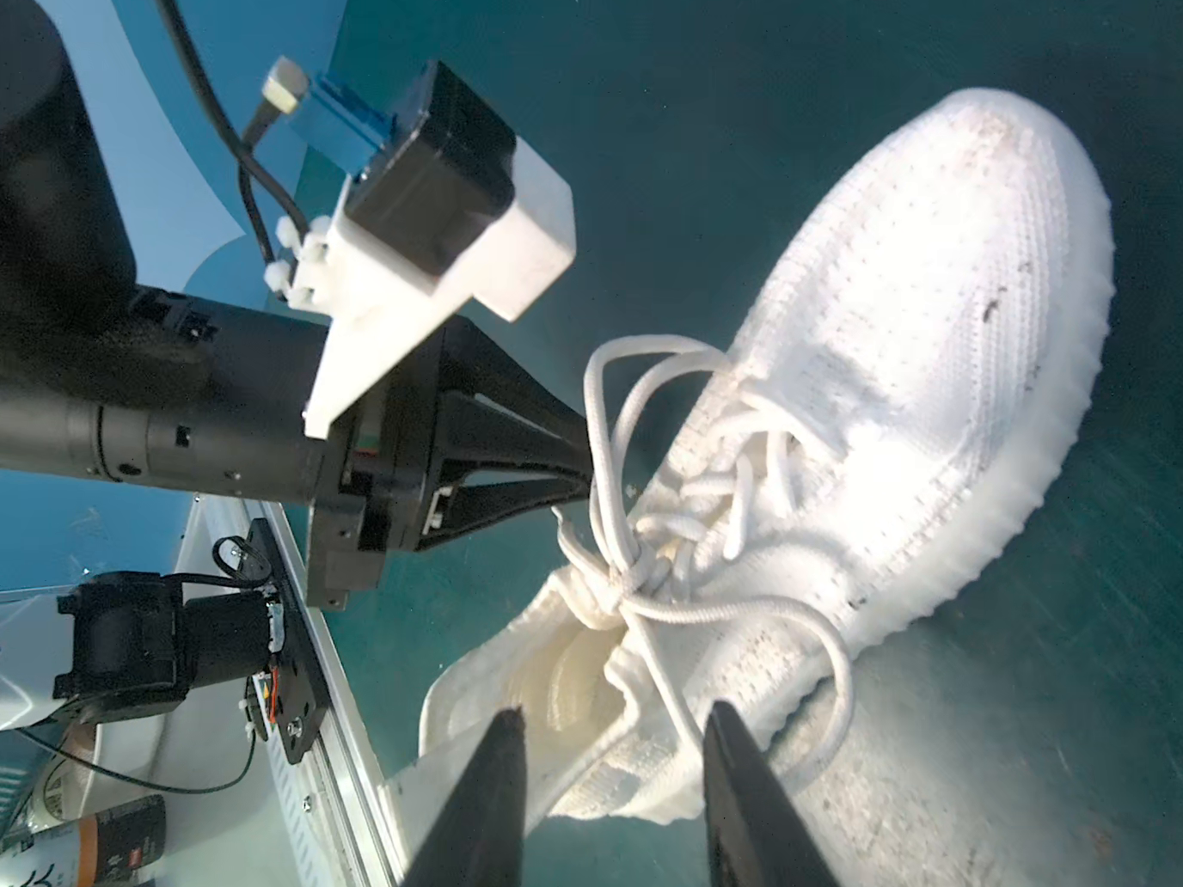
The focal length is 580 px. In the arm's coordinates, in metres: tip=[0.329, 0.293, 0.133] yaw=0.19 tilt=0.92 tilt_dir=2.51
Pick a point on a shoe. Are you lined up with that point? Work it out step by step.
Shoe: at (865, 456)
Where the gripper would land, going straight down: (812, 639)
Error right in the image ≈ 0.018 m
Error up in the image ≈ 0.046 m
Image right, in the arm's axes = (cos(yaw), sin(yaw)) = (cos(0.19), sin(0.19)) = (0.982, 0.189)
Image up, in the arm's axes = (-sin(yaw), cos(yaw)) = (-0.189, 0.982)
Move = error right × image right + error up × image up = 0.018 × (0.982, 0.189) + 0.046 × (-0.189, 0.982) = (0.009, 0.049) m
New position = tip + move = (0.329, 0.293) + (0.009, 0.049) = (0.338, 0.342) m
Distance to move = √(0.009² + 0.049²) = 0.050 m
Lined up (within 0.02 m)? 0.050 ≥ 0.02, so no
